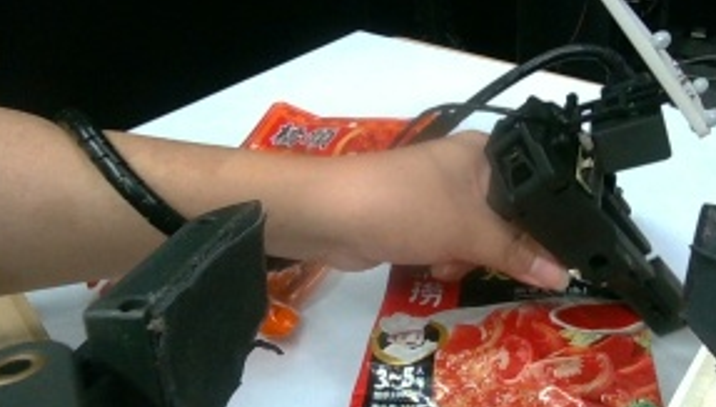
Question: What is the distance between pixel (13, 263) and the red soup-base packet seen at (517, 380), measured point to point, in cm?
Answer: roughly 22.5 cm

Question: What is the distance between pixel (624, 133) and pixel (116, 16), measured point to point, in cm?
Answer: roughly 115.7 cm

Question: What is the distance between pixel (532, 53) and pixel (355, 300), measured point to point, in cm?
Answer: roughly 144.7 cm

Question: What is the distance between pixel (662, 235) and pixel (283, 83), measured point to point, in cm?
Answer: roughly 46.2 cm

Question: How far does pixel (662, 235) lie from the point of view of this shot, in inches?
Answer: Around 13.3 in.

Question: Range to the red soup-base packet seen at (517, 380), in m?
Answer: 0.232 m.

